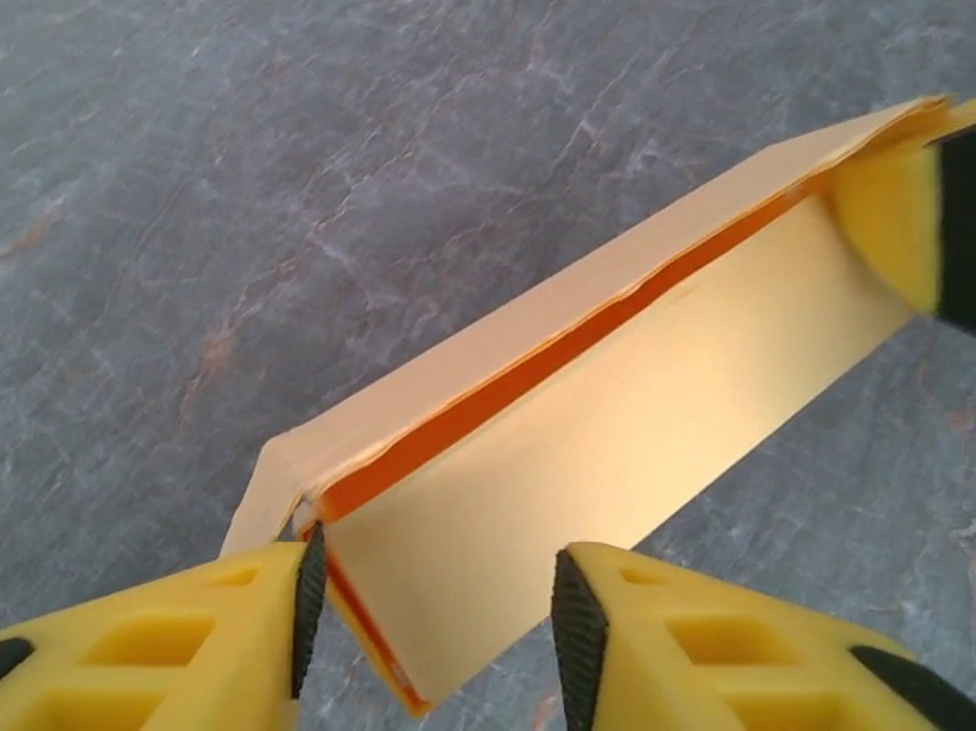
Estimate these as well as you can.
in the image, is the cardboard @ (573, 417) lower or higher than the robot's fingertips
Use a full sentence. In the image, the cardboard @ (573, 417) appears higher than the robot's fingertips.
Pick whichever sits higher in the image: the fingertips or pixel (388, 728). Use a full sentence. In the image, the fingertips appear higher than pixel (388, 728).
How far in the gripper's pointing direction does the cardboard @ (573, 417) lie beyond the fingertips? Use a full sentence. The along-axis distance from the fingertips to the cardboard @ (573, 417) works out to 4.1 centimeters.
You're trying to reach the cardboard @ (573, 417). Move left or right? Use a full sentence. The lateral correction needed for the cardboard @ (573, 417) is to the right.
